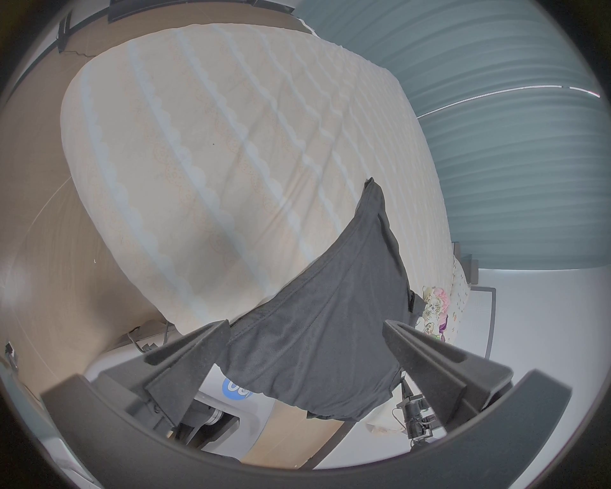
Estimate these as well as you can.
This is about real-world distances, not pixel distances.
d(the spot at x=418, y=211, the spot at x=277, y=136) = 57.9 centimetres
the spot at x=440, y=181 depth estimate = 119.3 centimetres
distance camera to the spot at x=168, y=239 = 13.3 centimetres
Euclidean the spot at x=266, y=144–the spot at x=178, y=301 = 21.6 centimetres
